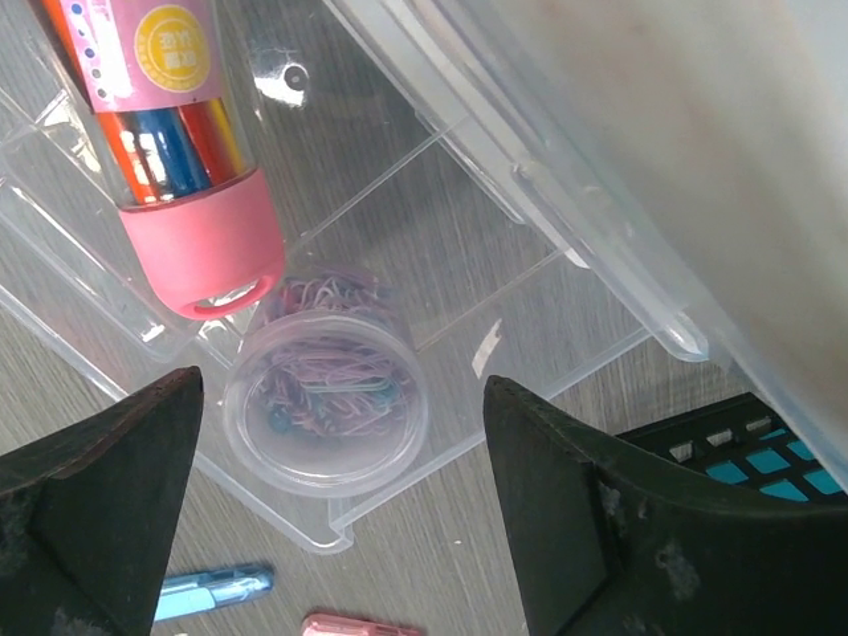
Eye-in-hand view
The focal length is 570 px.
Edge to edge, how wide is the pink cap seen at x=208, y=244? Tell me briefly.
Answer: The pink cap seen at x=208, y=244 is roughly 4.0 cm across.
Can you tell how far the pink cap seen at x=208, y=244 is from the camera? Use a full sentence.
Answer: The pink cap seen at x=208, y=244 is at a depth of 15.6 cm.
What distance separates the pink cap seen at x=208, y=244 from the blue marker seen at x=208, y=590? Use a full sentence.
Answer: A string stretched from the pink cap seen at x=208, y=244 to the blue marker seen at x=208, y=590 would measure 27.2 cm.
